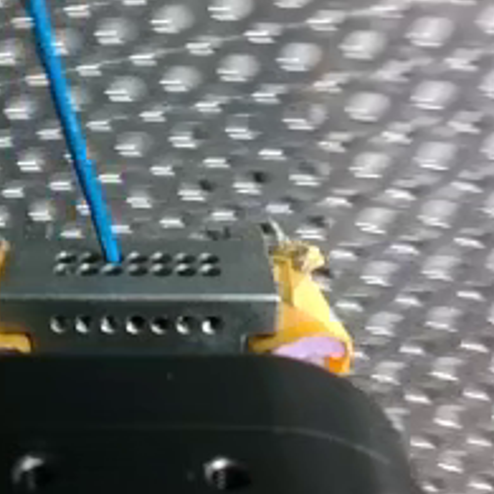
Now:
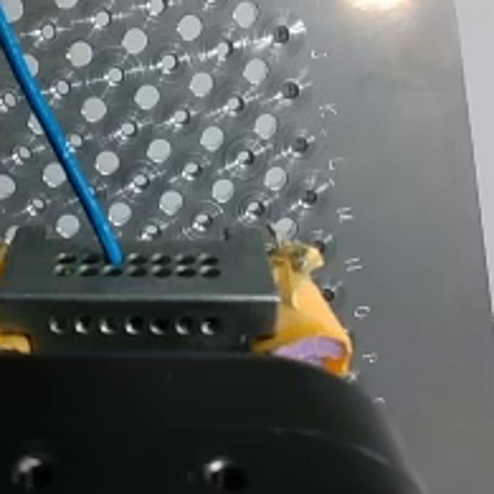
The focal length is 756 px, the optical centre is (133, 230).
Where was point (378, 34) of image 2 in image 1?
out of view
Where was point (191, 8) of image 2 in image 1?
out of view
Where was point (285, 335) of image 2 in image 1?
moved
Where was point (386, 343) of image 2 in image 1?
out of view
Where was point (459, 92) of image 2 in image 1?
out of view
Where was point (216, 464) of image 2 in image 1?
on the gripper
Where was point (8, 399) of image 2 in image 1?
on the gripper
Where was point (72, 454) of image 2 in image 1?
on the gripper
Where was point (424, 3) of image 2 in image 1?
out of view
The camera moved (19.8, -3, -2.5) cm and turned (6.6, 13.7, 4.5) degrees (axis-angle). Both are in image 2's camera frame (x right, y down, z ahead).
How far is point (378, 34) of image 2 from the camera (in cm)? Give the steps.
Match in image 1: out of view, so can't triangulate
Estimated depth ≈ 27.2 cm
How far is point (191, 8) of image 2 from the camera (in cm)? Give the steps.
Match in image 1: out of view, so can't triangulate
Estimated depth ≈ 26.9 cm
